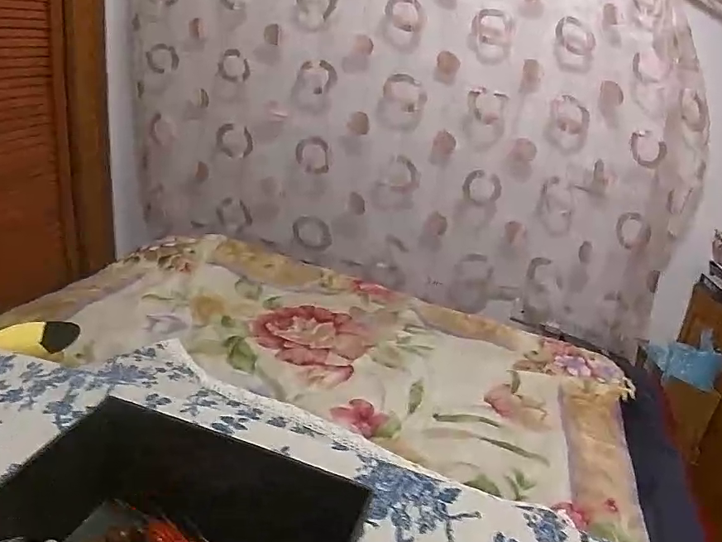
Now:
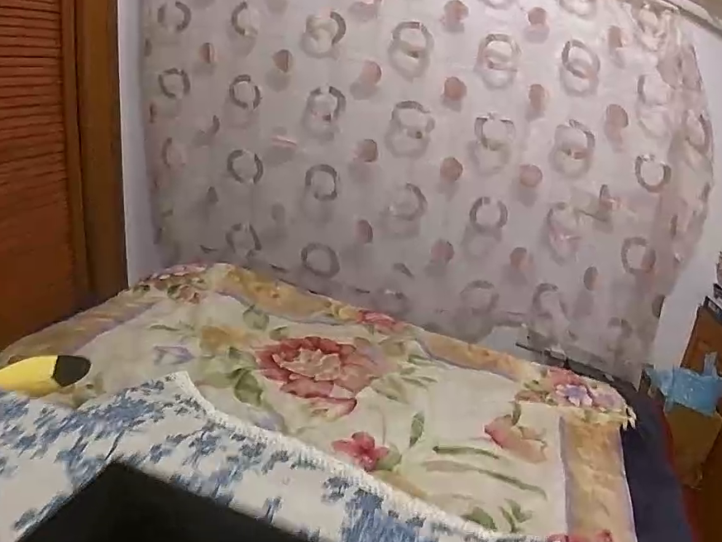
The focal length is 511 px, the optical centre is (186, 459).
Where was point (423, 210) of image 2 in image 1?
[416, 183]
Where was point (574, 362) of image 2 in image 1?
[569, 336]
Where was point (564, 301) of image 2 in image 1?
[559, 275]
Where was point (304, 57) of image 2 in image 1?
[295, 31]
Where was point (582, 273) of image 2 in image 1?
[577, 247]
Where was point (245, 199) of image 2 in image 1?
[235, 174]
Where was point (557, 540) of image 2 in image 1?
[563, 508]
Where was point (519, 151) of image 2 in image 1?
[513, 125]
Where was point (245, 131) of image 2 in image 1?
[234, 104]
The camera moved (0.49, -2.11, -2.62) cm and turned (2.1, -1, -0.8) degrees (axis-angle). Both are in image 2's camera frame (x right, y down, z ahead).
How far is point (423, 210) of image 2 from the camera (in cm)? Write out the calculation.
Same point in image 1: (416, 183)
Lens distortion: too large to triangulate
Estimated depth ≈ 157.6 cm
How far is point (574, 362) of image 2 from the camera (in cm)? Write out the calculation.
Same point in image 1: (569, 336)
Lens distortion: too large to triangulate
Estimated depth ≈ 151.4 cm
